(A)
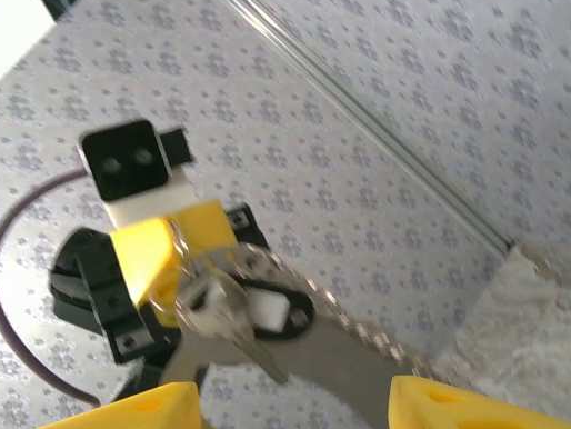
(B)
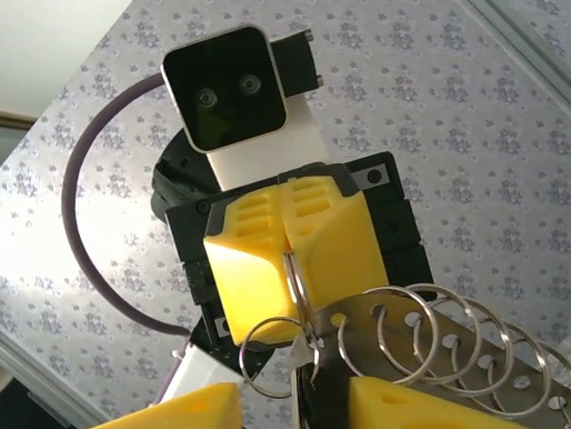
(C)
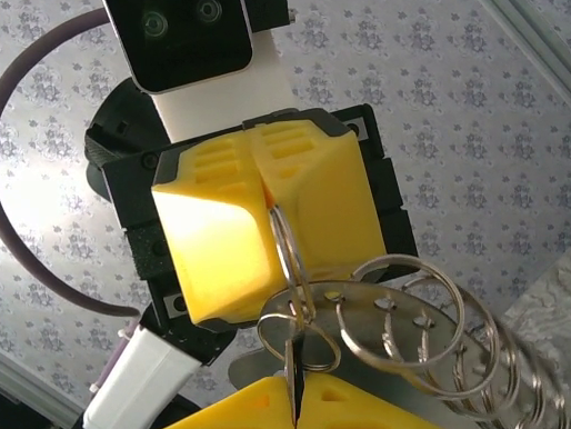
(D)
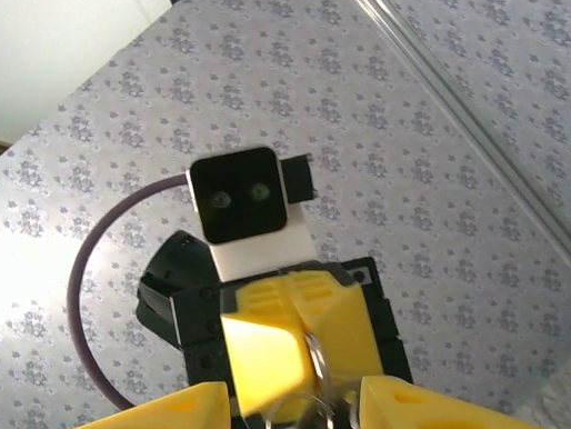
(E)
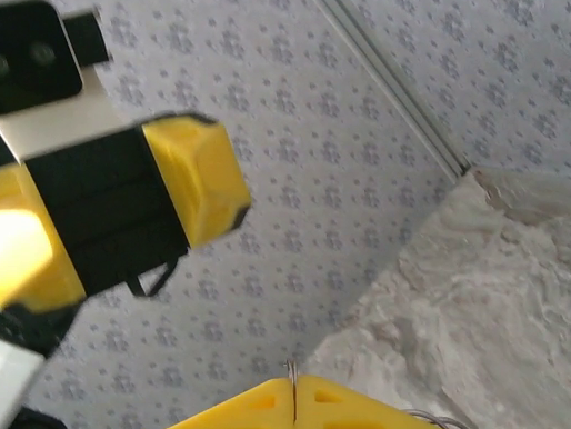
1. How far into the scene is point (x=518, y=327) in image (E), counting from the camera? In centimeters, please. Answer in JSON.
{"result_cm": 56.7}
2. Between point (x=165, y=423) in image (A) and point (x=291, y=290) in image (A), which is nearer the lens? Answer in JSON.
{"result": "point (x=165, y=423) in image (A)"}
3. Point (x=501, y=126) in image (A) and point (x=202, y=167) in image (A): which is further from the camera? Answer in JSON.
{"result": "point (x=202, y=167) in image (A)"}
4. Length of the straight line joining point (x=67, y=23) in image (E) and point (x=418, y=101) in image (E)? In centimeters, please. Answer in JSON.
{"result_cm": 75.6}
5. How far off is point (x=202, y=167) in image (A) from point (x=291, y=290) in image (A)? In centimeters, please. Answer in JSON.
{"result_cm": 67.9}
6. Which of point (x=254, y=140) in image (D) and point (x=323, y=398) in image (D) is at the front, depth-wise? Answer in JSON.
{"result": "point (x=323, y=398) in image (D)"}
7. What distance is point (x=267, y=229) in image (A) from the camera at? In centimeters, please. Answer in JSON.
{"result_cm": 83.5}
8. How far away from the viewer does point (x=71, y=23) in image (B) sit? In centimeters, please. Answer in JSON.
{"result_cm": 234.8}
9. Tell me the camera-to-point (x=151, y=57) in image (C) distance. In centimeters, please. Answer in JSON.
{"result_cm": 14.4}
